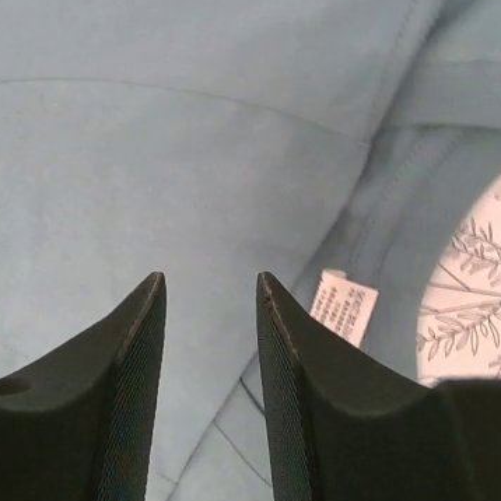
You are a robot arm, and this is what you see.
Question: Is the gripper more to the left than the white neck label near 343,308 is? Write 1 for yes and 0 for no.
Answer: 1

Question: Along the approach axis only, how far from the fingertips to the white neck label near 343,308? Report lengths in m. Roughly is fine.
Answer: 0.03

